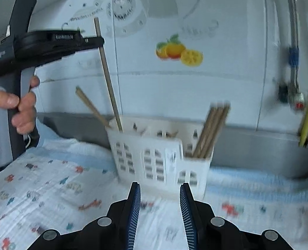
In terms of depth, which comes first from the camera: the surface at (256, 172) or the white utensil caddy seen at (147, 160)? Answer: the white utensil caddy seen at (147, 160)
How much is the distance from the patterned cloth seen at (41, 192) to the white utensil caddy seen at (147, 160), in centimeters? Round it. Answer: 28cm
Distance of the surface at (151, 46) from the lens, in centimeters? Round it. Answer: 37cm
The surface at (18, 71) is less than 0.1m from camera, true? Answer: nope
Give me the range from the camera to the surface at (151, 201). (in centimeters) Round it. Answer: 34cm
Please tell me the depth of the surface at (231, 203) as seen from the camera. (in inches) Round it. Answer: 12in
